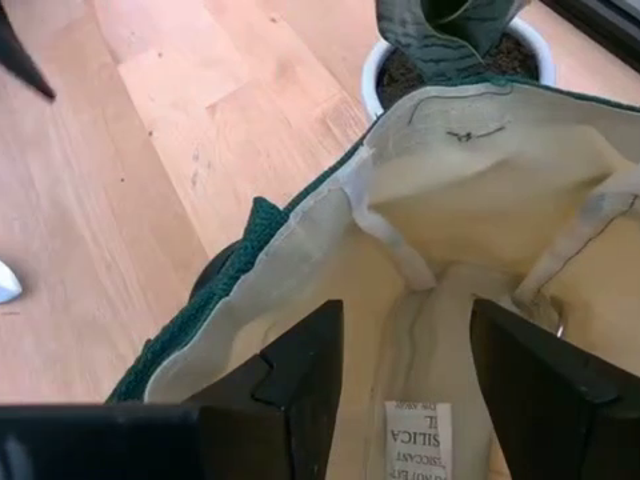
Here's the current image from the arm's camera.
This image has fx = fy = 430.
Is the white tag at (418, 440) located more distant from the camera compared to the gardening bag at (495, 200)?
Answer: Yes.
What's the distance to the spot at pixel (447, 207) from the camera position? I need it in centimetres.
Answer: 14.4
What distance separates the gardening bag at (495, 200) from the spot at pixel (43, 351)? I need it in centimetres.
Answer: 28.6
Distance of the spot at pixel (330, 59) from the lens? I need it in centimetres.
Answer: 33.3
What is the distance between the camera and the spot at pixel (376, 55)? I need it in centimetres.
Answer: 22.1
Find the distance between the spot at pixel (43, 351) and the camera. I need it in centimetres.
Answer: 28.6
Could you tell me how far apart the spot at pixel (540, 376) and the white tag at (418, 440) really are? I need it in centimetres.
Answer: 15.8
